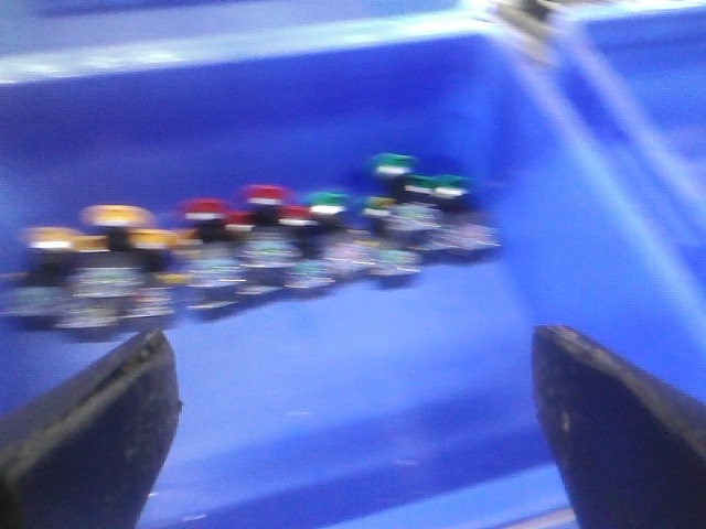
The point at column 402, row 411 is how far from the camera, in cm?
40.7 centimetres

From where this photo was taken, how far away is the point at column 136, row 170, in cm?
43.2 centimetres

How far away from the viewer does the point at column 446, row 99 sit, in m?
0.460 metres

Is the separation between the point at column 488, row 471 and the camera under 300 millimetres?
no

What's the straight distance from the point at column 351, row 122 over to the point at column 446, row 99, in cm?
8.4 centimetres

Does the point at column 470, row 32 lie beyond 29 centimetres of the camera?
yes

